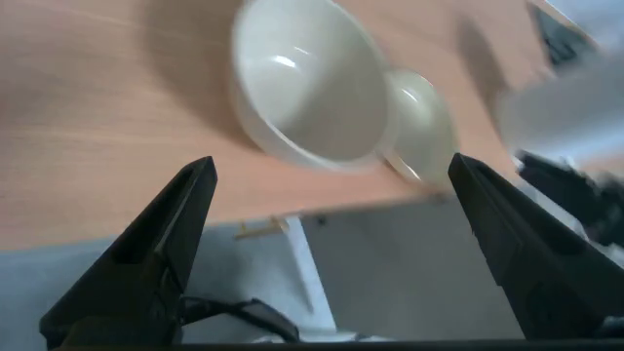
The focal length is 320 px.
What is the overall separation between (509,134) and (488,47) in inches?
10.00

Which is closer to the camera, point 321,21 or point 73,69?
point 73,69

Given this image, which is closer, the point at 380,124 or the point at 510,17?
the point at 380,124

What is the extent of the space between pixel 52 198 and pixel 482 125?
22.56 inches

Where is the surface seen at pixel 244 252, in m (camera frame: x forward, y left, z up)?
(1.025, 0.219, -0.235)

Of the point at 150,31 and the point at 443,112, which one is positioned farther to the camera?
the point at 443,112

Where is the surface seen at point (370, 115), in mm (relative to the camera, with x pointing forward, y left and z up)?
(276, -50, 56)

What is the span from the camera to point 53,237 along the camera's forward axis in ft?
0.528

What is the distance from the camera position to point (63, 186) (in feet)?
0.557

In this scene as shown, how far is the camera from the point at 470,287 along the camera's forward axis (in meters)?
0.624

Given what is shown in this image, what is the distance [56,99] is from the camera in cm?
17.9

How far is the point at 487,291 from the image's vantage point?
23.56 inches

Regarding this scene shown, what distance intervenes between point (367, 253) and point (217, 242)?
0.461 metres

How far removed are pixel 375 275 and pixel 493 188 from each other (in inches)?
30.02

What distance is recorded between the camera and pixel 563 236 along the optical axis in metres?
0.082

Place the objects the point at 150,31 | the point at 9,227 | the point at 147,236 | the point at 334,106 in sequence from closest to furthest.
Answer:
the point at 147,236 < the point at 9,227 < the point at 150,31 < the point at 334,106

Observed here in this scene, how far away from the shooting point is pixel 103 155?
186 millimetres

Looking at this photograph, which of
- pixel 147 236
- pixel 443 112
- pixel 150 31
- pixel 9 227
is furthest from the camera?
pixel 443 112

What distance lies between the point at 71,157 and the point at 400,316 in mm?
777

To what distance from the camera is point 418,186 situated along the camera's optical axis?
367 millimetres

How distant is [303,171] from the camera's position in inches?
10.72

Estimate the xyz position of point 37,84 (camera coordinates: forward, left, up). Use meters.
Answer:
(0.176, 0.155, 0.054)

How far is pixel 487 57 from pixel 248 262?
86.1 cm
